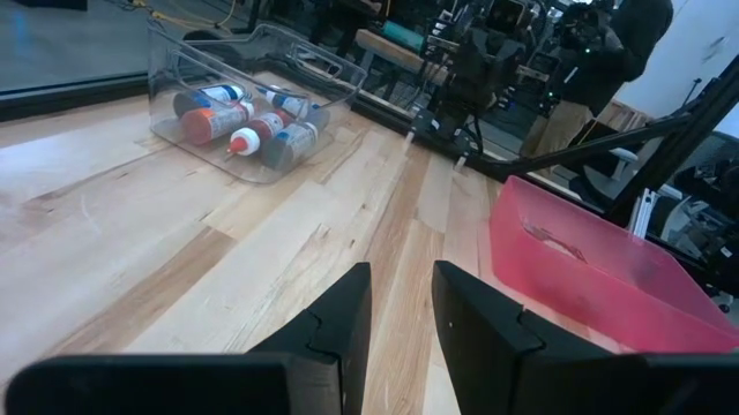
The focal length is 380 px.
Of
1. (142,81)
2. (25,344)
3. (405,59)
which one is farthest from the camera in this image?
(405,59)

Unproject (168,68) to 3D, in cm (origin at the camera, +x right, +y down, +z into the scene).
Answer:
(-19.6, -13.7, 35.5)

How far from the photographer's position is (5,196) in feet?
0.840

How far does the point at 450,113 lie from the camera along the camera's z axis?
2.277 feet

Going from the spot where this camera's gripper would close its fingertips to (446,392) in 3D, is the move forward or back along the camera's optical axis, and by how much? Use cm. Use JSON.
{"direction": "forward", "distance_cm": 15.6}

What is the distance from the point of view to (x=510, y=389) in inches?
2.38

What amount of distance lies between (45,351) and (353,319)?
0.210m

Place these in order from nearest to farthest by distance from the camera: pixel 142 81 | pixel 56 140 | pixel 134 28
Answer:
pixel 56 140 → pixel 142 81 → pixel 134 28

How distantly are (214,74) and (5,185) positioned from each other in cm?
18.5

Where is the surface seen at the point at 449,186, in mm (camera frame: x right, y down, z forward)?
(125, -40, 602)

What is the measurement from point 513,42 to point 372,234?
33.2 centimetres

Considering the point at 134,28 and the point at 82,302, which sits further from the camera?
the point at 134,28

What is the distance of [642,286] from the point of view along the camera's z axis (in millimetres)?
523

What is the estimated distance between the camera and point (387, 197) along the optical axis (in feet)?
1.592

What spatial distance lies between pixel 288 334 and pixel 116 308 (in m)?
0.214

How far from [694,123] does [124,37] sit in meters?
3.910

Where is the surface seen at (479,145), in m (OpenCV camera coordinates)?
(0.214, -0.130, 0.742)

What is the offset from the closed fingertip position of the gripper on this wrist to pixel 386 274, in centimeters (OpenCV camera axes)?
(0.3, 4.1, 24.1)

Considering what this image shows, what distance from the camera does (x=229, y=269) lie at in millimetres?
282

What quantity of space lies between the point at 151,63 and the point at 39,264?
0.725ft

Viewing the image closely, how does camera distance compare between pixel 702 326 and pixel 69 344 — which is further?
pixel 702 326

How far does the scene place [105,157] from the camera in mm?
330

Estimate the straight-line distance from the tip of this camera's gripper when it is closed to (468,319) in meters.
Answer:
0.033

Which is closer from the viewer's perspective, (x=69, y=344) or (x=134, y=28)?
(x=69, y=344)

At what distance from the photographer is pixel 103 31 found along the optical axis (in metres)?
3.068

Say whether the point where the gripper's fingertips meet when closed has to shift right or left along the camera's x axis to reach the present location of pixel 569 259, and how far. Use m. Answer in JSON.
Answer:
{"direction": "right", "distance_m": 0.194}

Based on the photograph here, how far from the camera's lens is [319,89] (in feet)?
2.450
